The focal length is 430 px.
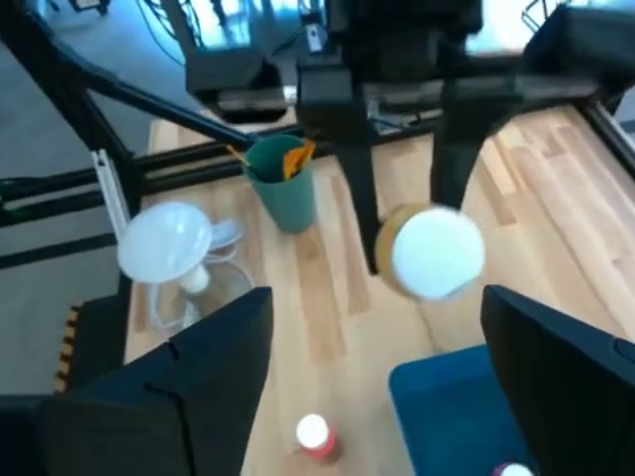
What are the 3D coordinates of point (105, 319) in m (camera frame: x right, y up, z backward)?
(-0.732, -0.282, -1.541)

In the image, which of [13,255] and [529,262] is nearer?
[529,262]

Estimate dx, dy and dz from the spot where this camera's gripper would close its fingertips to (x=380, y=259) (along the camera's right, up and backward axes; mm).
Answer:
(2, 11, -29)

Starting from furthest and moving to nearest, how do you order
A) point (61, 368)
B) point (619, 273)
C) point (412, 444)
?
point (61, 368), point (619, 273), point (412, 444)

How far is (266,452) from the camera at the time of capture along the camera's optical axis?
18.23 inches

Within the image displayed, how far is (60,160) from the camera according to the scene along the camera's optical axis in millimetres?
2134

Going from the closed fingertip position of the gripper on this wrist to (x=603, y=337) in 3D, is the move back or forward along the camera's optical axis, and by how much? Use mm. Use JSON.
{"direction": "back", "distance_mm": 34}

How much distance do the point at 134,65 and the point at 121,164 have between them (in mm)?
2118

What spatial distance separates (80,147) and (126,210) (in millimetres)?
1787

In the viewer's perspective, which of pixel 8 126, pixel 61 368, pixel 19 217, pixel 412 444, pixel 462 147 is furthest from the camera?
pixel 8 126

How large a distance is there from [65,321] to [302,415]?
1.417 meters

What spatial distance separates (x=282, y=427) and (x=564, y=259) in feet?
1.319

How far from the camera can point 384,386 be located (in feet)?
1.579

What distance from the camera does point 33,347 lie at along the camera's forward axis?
1.543m

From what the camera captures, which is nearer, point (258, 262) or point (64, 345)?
point (258, 262)

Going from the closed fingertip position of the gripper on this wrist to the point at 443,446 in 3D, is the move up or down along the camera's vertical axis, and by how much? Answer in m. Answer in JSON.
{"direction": "down", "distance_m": 0.198}

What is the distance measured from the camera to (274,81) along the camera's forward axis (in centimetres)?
18.6

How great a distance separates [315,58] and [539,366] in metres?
0.143

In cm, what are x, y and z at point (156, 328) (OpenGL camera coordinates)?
(-20.6, -11.7, -56.9)

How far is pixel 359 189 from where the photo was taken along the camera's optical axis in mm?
180

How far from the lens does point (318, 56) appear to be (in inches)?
6.93

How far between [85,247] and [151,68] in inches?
45.33

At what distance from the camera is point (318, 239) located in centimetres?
61.0

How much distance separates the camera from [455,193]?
17.7 cm

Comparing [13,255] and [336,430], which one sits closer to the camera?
[336,430]

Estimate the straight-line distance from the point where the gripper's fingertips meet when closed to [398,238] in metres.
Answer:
0.023

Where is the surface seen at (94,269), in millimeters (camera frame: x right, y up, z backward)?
(-854, -119, -1714)
